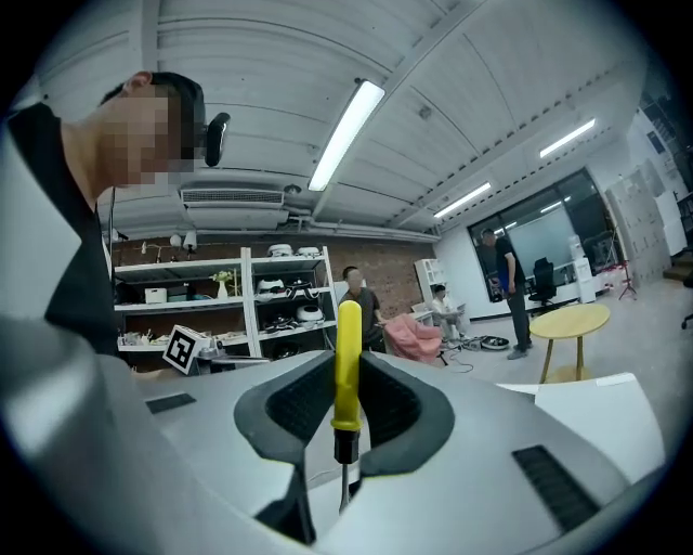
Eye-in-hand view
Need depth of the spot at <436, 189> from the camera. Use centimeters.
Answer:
268.8 centimeters
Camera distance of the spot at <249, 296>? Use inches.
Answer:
64.7 inches
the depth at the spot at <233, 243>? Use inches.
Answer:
92.0 inches
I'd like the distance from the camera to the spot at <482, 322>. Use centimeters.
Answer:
356.7 centimeters
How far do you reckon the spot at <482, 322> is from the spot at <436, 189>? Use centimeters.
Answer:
360.3 centimeters
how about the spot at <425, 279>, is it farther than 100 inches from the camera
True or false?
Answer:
true
